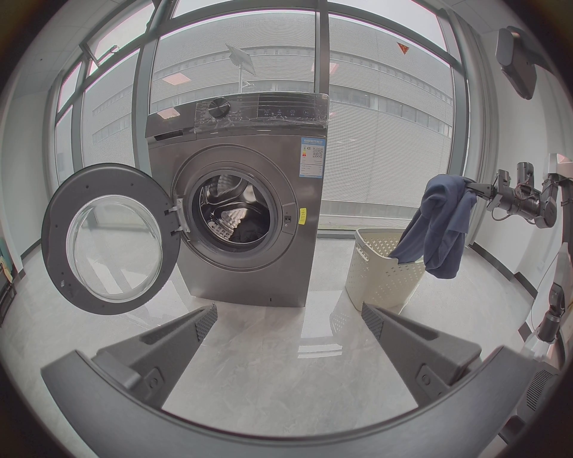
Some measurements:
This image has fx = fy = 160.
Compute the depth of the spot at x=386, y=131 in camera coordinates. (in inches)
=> 39.2 inches
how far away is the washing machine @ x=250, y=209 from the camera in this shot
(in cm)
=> 66.0 centimeters
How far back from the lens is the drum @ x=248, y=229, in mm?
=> 651 millimeters
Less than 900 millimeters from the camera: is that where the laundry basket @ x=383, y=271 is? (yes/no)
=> Yes
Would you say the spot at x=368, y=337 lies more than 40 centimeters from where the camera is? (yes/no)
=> Yes
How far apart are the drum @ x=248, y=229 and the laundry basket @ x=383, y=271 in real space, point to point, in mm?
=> 576 millimeters
